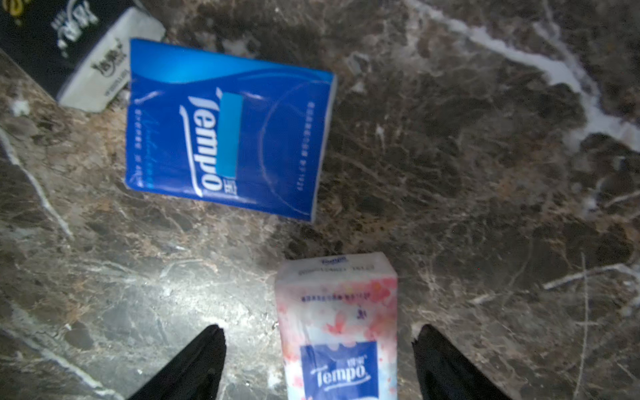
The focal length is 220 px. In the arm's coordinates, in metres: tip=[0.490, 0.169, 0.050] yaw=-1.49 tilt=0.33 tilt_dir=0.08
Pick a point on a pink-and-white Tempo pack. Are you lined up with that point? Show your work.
Pink-and-white Tempo pack: at (337, 329)
Going straight down, the gripper lands at: (318, 331)
Gap right in the image ≈ 0.009 m
Gap up in the image ≈ 0.000 m
Image right, in the arm's axes = (cos(yaw), sin(yaw)) = (cos(-1.49), sin(-1.49)) = (0.081, -0.997)
Image up, in the arm's axes = (-sin(yaw), cos(yaw)) = (0.997, 0.081)
Move = gap right * image right + gap up * image up = 0.009 * (0.081, -0.997) + 0.000 * (0.997, 0.081) = (0.001, -0.009) m
Goal = tip + move = (0.490, 0.169) + (0.001, -0.009) = (0.491, 0.160) m
Length of the move = sqrt(0.001^2 + (-0.009)^2) = 0.009 m
Lined up (within 0.02 m)? 0.009 < 0.02, so yes
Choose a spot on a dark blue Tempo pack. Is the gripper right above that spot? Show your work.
Dark blue Tempo pack: at (228, 127)
Going straight down, the gripper lands at: (318, 331)
Gap right in the image ≈ -0.033 m
Gap up in the image ≈ 0.077 m
Image right, in the arm's axes = (cos(yaw), sin(yaw)) = (cos(-1.49), sin(-1.49)) = (0.081, -0.997)
Image up, in the arm's axes = (-sin(yaw), cos(yaw)) = (0.997, 0.081)
Move = gap right * image right + gap up * image up = -0.033 * (0.081, -0.997) + 0.077 * (0.997, 0.081) = (0.074, 0.039) m
Goal = tip + move = (0.490, 0.169) + (0.074, 0.039) = (0.564, 0.208) m
Length of the move = sqrt(0.074^2 + 0.039^2) = 0.084 m
Lined up (within 0.02 m)? 0.084 >= 0.02, so no
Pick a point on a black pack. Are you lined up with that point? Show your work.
Black pack: at (69, 45)
Going straight down, the gripper lands at: (318, 331)
Gap right in the image ≈ -0.095 m
Gap up in the image ≈ 0.106 m
Image right, in the arm's axes = (cos(yaw), sin(yaw)) = (cos(-1.49), sin(-1.49)) = (0.081, -0.997)
Image up, in the arm's axes = (-sin(yaw), cos(yaw)) = (0.997, 0.081)
Move = gap right * image right + gap up * image up = -0.095 * (0.081, -0.997) + 0.106 * (0.997, 0.081) = (0.098, 0.103) m
Goal = tip + move = (0.490, 0.169) + (0.098, 0.103) = (0.588, 0.272) m
Length of the move = sqrt(0.098^2 + 0.103^2) = 0.142 m
Lined up (within 0.02 m)? 0.142 >= 0.02, so no
